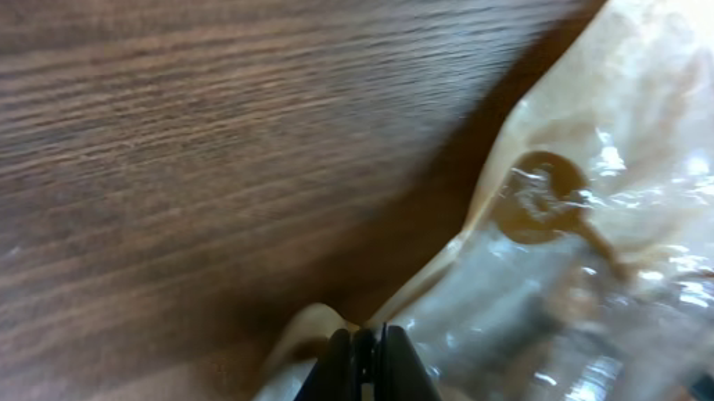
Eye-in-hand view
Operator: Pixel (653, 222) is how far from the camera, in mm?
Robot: 139
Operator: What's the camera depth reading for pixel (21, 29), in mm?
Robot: 69
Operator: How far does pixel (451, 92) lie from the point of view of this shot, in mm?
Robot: 103
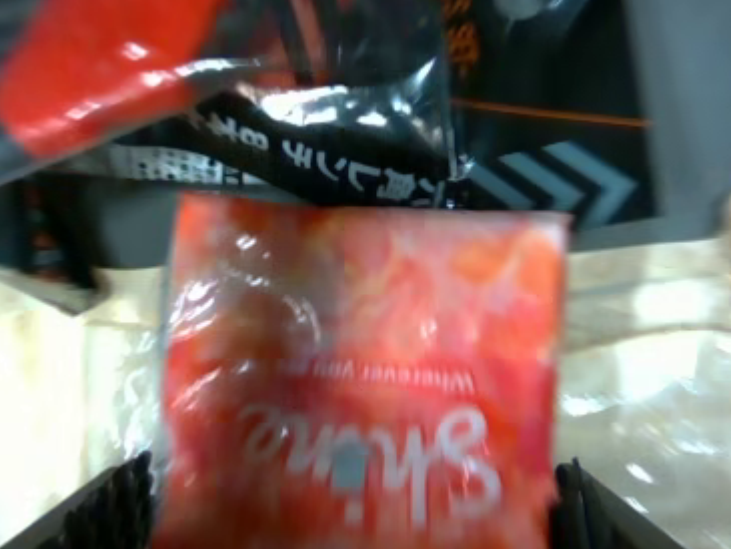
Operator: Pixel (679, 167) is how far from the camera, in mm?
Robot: 119
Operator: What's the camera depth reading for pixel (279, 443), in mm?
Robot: 79
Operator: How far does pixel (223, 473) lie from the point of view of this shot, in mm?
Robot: 79
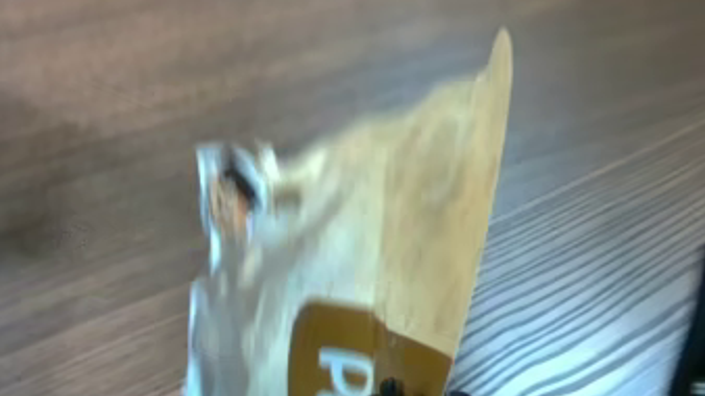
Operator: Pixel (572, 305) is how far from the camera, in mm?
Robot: 452
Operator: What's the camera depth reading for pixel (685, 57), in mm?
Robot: 516
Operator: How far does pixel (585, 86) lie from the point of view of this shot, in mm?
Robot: 467
